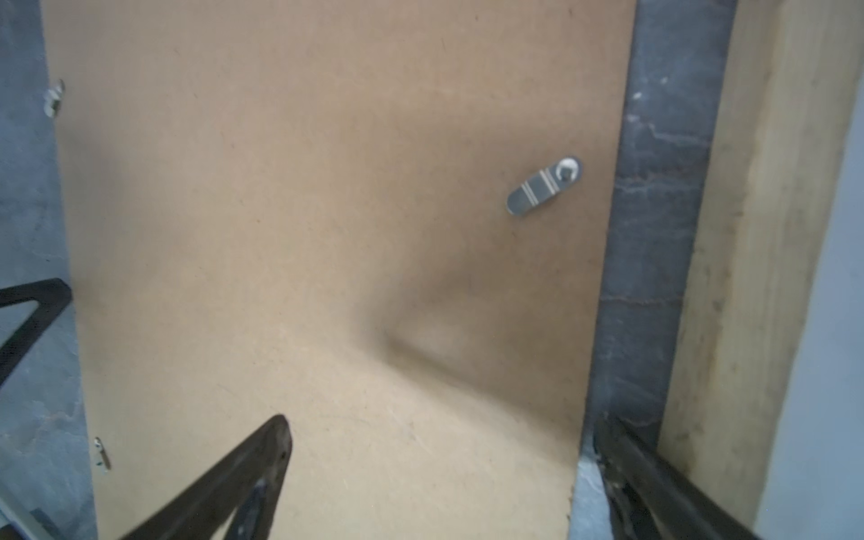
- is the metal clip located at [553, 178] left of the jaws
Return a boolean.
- false
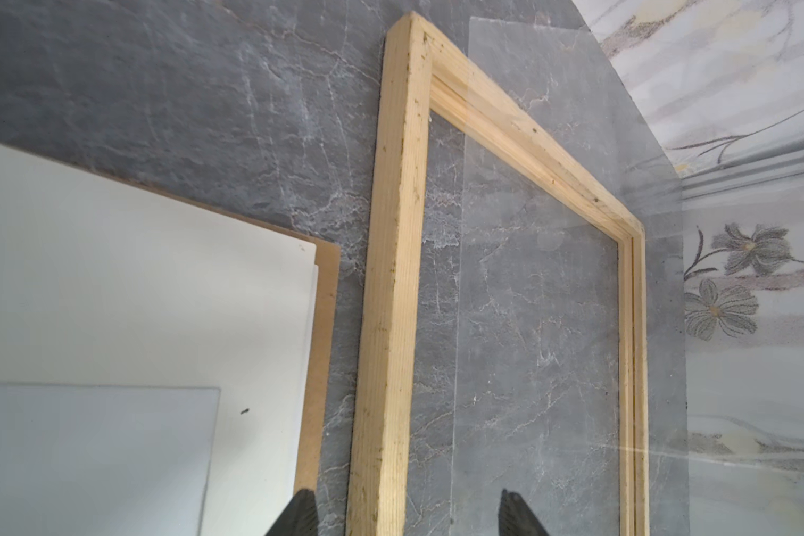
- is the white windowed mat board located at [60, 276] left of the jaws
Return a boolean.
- true
